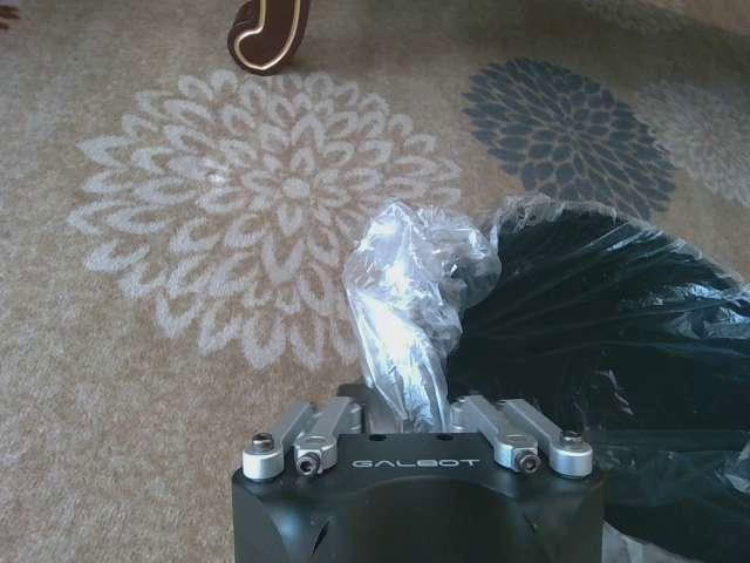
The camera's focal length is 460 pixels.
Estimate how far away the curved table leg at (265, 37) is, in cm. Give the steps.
Real size ≈ 9.7 cm
Opposite edges: (227, 37), (301, 37)
Size in pixels = 301 - 227 = 74 px
Distance from the camera = focal length · real size / size in pixels = 460 · 9.7 / 74 = 60.3 cm
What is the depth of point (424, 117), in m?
0.67
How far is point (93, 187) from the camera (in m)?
0.47
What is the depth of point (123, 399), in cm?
38.2
